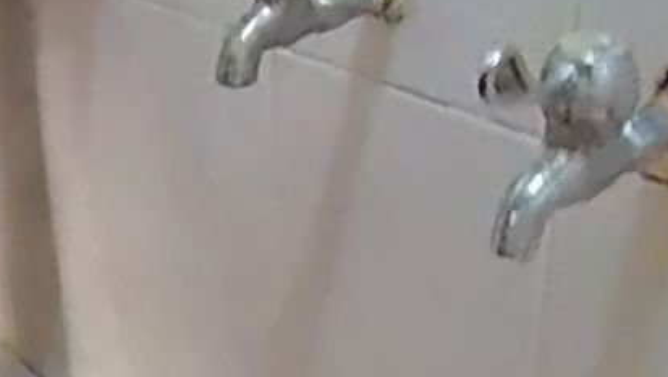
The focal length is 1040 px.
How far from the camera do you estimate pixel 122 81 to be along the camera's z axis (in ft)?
2.538

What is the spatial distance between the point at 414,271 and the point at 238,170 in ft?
0.493

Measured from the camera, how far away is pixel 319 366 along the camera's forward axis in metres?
0.724

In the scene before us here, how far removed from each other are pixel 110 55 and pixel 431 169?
299mm

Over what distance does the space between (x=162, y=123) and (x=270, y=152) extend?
0.363 ft

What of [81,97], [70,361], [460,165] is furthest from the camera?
[70,361]

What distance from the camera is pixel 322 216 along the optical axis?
0.674m

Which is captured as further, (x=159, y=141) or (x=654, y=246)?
(x=159, y=141)

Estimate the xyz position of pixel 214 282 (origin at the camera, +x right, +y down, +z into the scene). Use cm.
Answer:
(-8.9, 6.9, 77.0)

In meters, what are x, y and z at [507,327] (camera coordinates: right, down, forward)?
(0.094, 0.076, 0.602)

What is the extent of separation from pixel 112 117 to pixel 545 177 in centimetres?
47.6

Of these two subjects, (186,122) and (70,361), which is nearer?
(186,122)

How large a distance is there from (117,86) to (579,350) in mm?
394

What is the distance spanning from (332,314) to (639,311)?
22.5 cm

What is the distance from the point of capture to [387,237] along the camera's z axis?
0.639m

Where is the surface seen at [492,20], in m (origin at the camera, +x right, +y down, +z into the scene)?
(0.075, -0.081, 0.508)

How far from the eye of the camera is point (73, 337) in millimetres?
969

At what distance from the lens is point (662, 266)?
51.2 centimetres

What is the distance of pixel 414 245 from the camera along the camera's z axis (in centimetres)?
62.7

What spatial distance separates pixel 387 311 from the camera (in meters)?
0.665

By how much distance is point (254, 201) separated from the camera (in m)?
0.715

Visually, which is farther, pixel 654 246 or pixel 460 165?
pixel 460 165

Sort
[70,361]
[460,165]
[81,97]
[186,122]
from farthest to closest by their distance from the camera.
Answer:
1. [70,361]
2. [81,97]
3. [186,122]
4. [460,165]
